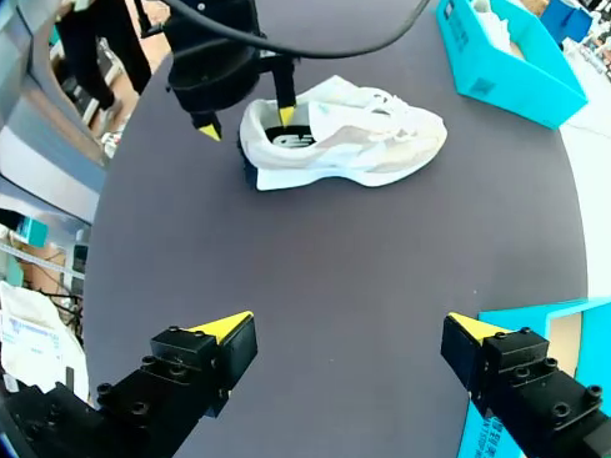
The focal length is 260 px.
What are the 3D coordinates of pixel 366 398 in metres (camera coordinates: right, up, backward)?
(0.071, -0.227, -0.291)

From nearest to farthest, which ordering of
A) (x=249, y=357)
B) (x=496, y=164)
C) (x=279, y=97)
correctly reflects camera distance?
1. (x=249, y=357)
2. (x=279, y=97)
3. (x=496, y=164)

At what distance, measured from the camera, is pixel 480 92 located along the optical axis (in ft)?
1.24

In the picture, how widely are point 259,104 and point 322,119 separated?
0.246ft

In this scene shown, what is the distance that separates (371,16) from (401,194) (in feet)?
1.55

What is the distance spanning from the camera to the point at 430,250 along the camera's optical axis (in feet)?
1.10

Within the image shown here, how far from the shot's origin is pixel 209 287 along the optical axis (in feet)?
1.09

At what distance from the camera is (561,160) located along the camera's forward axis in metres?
0.37

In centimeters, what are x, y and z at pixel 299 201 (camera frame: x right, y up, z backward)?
(-0.9, 3.7, -35.7)

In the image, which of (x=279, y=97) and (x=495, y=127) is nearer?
(x=279, y=97)

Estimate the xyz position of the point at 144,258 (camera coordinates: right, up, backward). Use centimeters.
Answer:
(-24.7, -4.6, -34.4)

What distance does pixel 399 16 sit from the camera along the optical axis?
1.538 feet

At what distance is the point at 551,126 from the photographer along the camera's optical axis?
14.82 inches

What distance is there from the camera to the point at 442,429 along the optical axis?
0.27m

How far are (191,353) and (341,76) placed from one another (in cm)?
46.9

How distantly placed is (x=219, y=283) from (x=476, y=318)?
366 mm

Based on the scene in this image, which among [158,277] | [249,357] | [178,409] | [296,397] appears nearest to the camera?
[178,409]

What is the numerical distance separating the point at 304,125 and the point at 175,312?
313mm

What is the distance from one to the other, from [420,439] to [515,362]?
359 mm

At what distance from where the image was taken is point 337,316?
32.0cm

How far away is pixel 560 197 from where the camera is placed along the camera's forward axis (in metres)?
0.35

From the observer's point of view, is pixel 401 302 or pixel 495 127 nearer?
pixel 401 302

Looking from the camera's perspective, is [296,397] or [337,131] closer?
[337,131]
